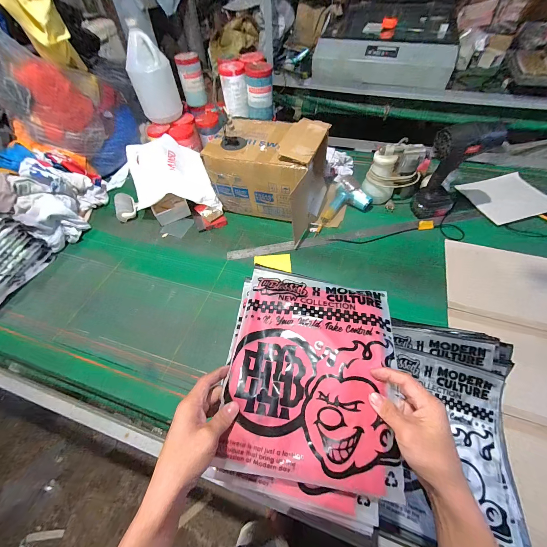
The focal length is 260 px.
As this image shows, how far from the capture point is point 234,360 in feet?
1.239

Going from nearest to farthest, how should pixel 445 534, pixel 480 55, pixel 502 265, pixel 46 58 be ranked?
pixel 445 534 < pixel 502 265 < pixel 46 58 < pixel 480 55

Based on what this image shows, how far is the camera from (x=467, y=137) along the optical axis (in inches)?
26.03

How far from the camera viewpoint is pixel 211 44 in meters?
1.974

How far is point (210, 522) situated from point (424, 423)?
53.05 inches

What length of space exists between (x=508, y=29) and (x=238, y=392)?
2.574m

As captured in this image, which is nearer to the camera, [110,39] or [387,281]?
[387,281]

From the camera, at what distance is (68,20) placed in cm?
118.7

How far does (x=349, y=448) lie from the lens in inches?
12.66

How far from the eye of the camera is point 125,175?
1.207 metres

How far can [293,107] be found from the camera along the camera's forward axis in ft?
5.901

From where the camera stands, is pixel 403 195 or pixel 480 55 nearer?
pixel 403 195

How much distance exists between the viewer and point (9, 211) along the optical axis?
0.803 m

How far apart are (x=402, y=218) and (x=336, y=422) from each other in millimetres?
761

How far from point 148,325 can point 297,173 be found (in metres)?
0.615

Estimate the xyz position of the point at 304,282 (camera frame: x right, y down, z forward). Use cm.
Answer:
(5.7, 1.7, 47.7)

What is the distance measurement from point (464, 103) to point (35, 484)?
304.7 centimetres

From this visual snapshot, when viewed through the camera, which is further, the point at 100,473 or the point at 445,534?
the point at 100,473

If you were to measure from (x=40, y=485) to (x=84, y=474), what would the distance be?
0.217 meters

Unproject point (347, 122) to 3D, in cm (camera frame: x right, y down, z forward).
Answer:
(50.0, -101.6, 172.0)

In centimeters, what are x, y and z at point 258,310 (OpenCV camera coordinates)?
(-2.6, 6.2, 43.1)

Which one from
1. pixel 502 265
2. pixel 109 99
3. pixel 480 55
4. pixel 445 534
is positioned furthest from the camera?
pixel 480 55

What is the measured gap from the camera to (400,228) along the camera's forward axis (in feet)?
2.816
